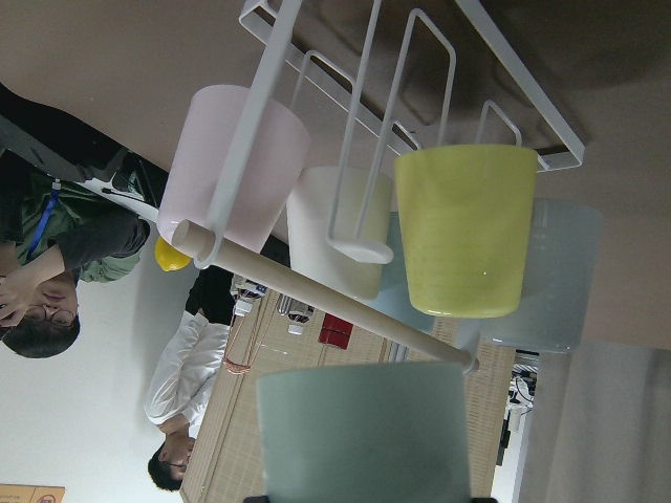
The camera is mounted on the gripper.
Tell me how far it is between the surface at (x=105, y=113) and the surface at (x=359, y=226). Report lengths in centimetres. roughly 39.9 cm
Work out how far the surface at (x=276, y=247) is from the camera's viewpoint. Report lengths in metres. roughly 0.812 m
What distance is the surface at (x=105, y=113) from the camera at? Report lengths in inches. roughly 20.6 in
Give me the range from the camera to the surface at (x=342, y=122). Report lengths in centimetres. roughly 41.2 cm
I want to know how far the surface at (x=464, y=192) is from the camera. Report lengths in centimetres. roughly 23.4 cm
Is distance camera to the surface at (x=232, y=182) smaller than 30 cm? yep
